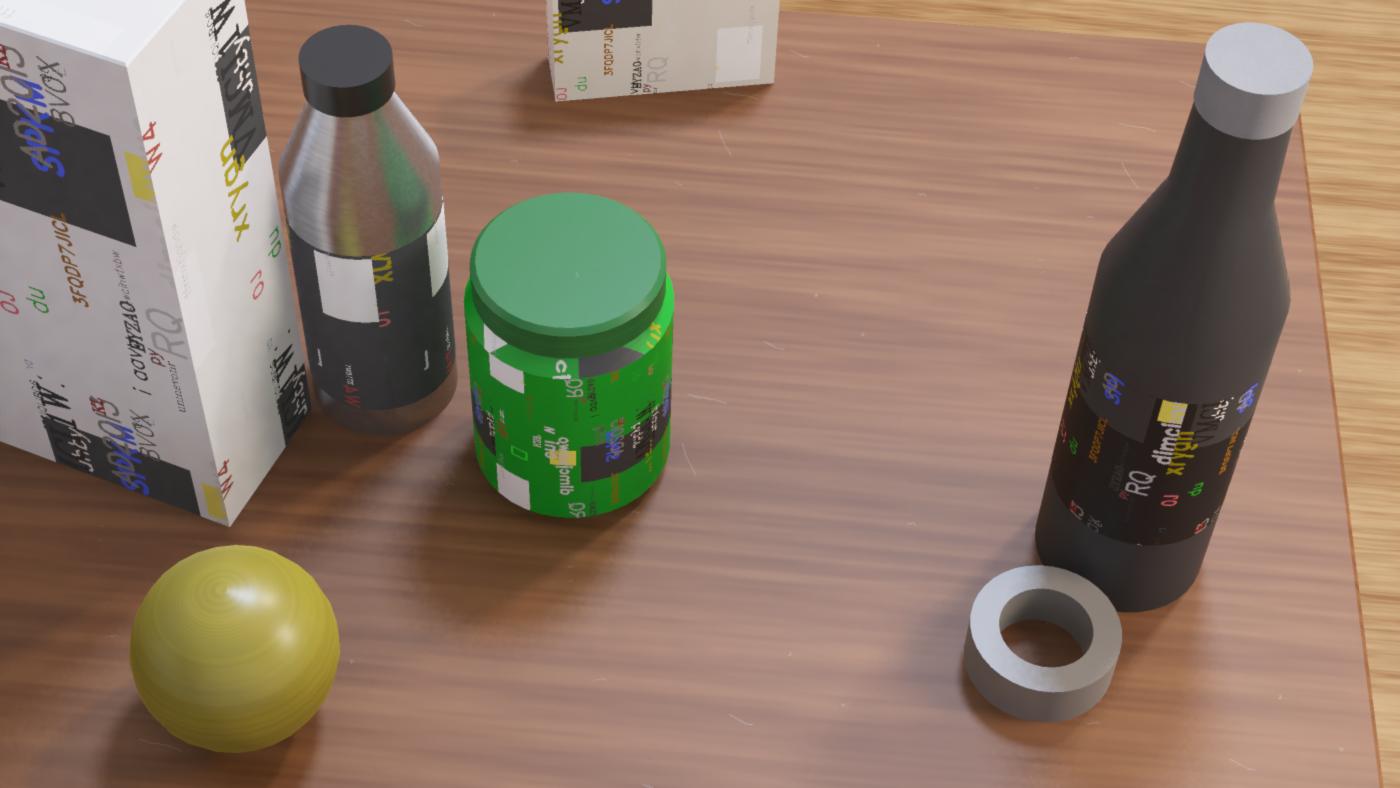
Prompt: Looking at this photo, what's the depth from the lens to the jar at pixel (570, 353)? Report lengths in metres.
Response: 0.736 m from the camera.

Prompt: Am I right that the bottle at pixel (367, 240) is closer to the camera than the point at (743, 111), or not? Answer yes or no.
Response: yes

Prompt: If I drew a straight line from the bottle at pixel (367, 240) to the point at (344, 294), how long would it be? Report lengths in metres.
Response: approx 0.029 m

